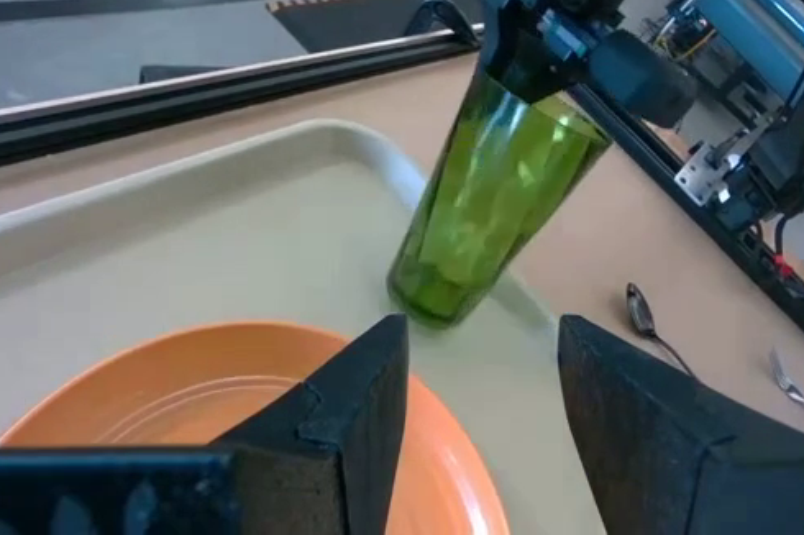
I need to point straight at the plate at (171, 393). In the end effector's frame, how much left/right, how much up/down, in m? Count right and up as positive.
-0.15, -0.11
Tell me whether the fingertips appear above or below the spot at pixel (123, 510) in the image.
above
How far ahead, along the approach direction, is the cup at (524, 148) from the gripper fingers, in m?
0.19
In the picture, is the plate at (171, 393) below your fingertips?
yes
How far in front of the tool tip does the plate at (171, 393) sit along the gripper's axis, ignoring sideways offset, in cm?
13
